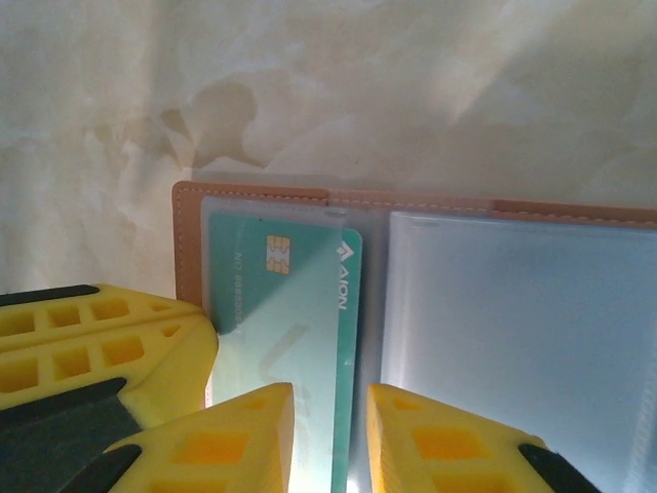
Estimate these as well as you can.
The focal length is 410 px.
1. Sideways direction to move the gripper away from the card holder located at (x=368, y=210)?
(A) left
(B) right
A
2. So in this frame, is the gripper off to the left or the right of the thin credit card located at (x=281, y=277)?
(A) left
(B) right
B
3. Which way in the image should the gripper move, vertically, to back off from the card holder located at (x=368, y=210)? Pick up or down.
(A) up
(B) down
B
4. For the gripper to back away from the thin credit card located at (x=281, y=277), is the correct image-space direction up or down?
(A) up
(B) down
B
5. Would a 2 centimetres advance along the gripper axis leave the fingertips short of the level of the card holder located at (x=368, y=210)?
(A) Yes
(B) No
A
